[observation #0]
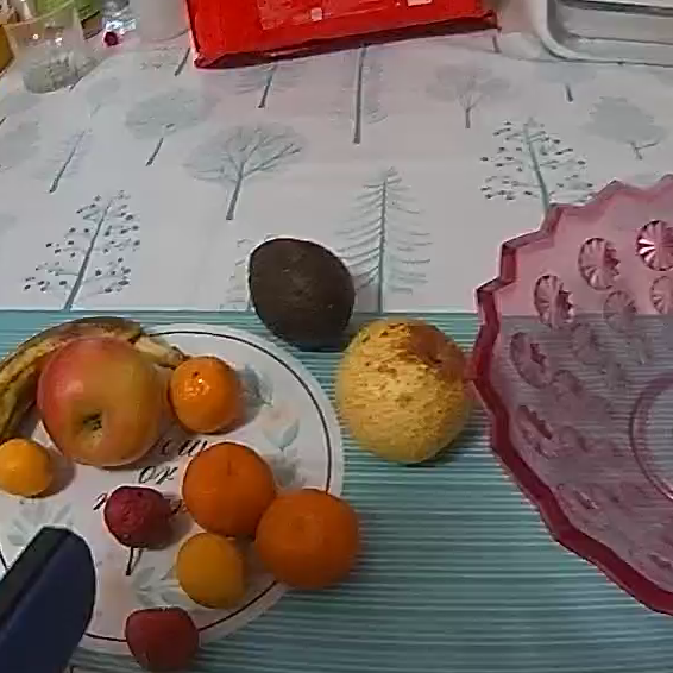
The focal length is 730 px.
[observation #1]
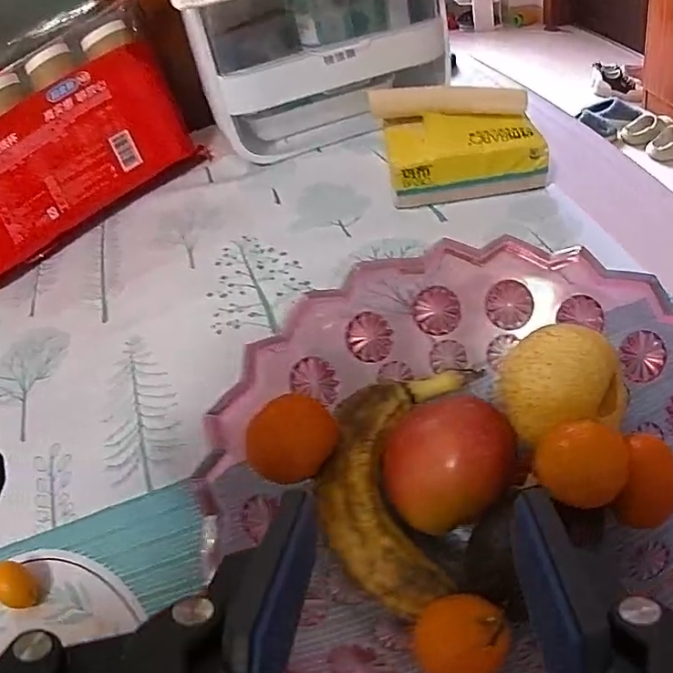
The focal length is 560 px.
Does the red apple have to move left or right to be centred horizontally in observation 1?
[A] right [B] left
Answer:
B
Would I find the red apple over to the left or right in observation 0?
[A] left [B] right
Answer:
A
